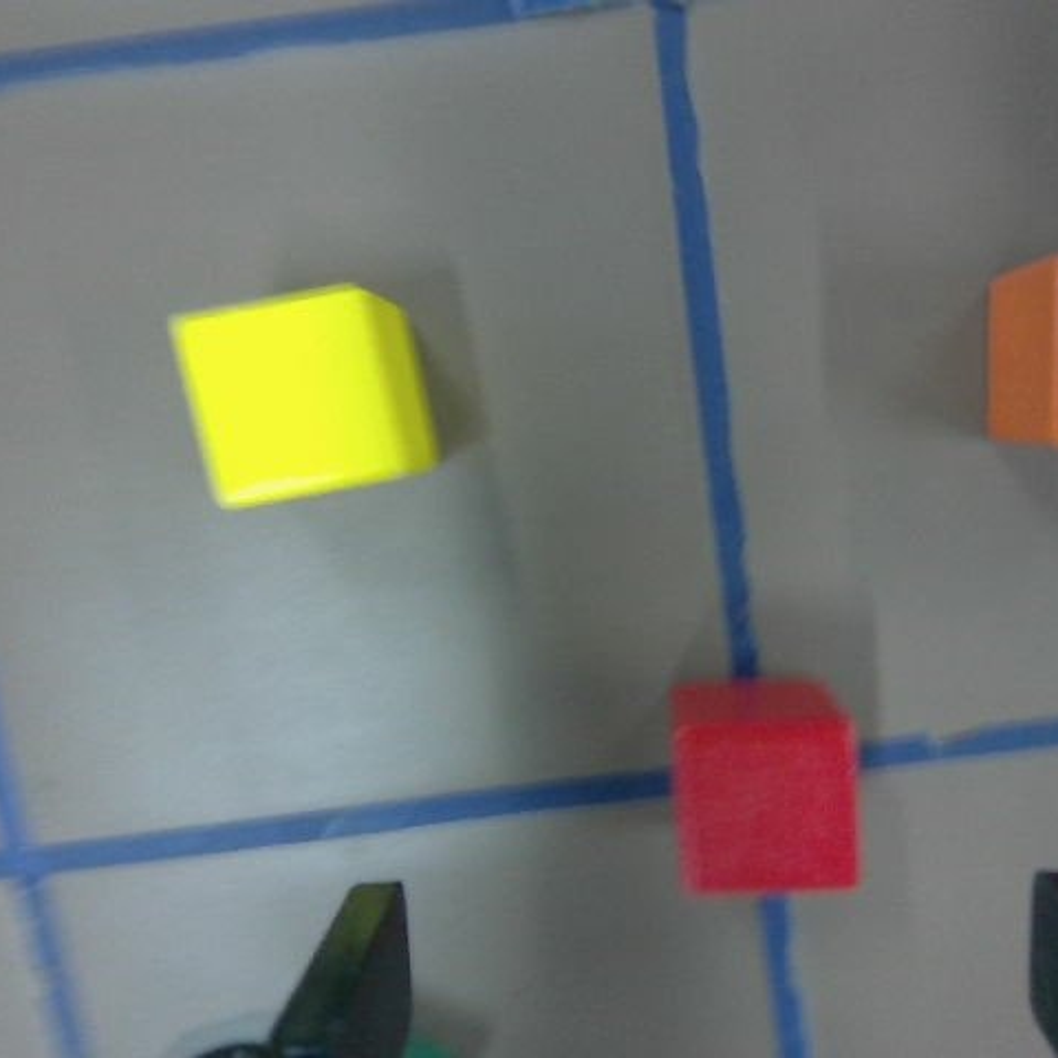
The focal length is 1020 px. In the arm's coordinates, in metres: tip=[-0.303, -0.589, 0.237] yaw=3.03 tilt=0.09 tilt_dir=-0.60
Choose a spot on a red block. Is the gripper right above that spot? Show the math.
Red block: at (765, 748)
Spot straight below the gripper: (719, 668)
Offset right in the image ≈ 0.014 m
Offset up in the image ≈ -0.014 m
Image right, in the arm's axes = (cos(yaw), sin(yaw)) = (cos(3.03), sin(3.03)) = (-0.994, 0.111)
Image up, in the arm's axes = (-sin(yaw), cos(yaw)) = (-0.111, -0.994)
Move = offset right × image right + offset up × image up = 0.014 × (-0.994, 0.111) + (-0.014) × (-0.111, -0.994) = (-0.012, 0.015) m
New position = tip + move = (-0.303, -0.589) + (-0.012, 0.015) = (-0.315, -0.574) m
Length of the move = √((-0.012)² + 0.015²) = 0.019 m
Lined up (within 0.02 m)? 0.019 < 0.02, so yes
